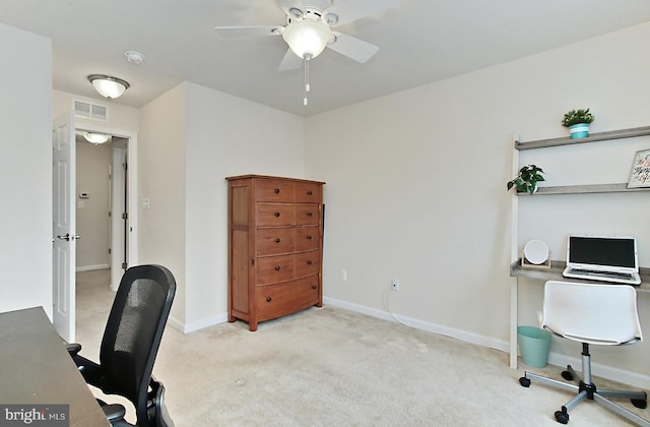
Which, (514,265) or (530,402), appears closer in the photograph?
(530,402)

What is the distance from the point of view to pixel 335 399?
2057 mm

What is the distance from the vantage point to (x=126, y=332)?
1.18 meters

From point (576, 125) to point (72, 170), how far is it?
4026 millimetres

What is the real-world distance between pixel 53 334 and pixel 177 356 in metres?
1.56

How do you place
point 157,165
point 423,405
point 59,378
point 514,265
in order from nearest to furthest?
point 59,378 → point 423,405 → point 514,265 → point 157,165

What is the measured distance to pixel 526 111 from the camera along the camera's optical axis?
267 cm

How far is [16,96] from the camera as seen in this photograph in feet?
7.51

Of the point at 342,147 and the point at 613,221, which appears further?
the point at 342,147

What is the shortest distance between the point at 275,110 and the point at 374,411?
11.0 ft

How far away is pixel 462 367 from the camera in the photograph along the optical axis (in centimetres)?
247

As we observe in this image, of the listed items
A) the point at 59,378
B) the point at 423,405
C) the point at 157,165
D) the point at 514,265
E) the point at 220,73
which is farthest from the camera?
the point at 157,165

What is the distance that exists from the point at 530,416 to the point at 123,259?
5040 mm

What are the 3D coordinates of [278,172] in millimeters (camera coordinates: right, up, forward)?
(-583, 519, 4090)

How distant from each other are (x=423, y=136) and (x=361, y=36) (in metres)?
1.28

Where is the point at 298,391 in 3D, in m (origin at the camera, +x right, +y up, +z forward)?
(-0.18, -1.17, 2.13)

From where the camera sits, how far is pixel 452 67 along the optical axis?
2.84 meters

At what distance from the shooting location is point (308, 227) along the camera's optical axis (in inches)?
150

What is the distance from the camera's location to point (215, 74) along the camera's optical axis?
301 cm

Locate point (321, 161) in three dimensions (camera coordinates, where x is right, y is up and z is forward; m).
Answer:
(-0.05, 0.68, 4.21)

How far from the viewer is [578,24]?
86.7 inches

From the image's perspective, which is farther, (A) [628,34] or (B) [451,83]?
(B) [451,83]

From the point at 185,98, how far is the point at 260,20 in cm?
139
